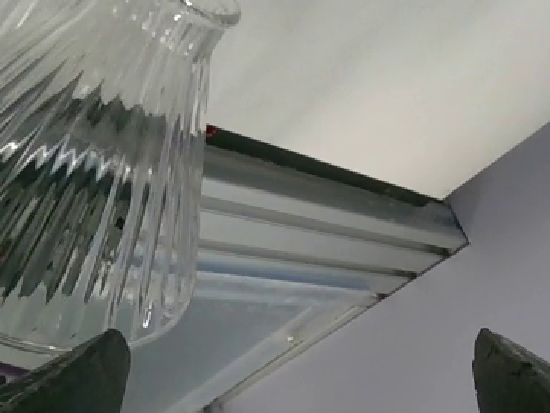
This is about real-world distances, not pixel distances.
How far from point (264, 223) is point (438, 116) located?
9.4 cm

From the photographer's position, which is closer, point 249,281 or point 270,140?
point 270,140

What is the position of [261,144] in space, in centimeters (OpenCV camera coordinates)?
(-0.5, -2.4, 24.2)

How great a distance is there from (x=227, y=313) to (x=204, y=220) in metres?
0.104

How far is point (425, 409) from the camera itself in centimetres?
37.6

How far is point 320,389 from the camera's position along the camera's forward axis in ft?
1.465

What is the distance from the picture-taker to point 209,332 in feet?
1.246

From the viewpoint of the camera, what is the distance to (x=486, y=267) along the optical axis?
0.357 meters

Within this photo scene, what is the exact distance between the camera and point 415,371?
0.386m

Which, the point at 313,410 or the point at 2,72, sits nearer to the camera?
the point at 2,72

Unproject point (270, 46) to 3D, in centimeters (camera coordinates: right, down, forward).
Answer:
(-0.1, -5.1, 19.7)

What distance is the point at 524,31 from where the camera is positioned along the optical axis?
0.729ft

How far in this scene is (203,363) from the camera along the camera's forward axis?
0.424 metres

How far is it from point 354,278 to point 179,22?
0.770ft

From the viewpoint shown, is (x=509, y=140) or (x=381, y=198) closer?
(x=509, y=140)

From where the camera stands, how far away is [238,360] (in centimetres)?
43.8

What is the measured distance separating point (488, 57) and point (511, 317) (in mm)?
175

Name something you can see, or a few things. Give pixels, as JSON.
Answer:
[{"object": "clear ribbed glass cone", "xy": [41, 168]}]
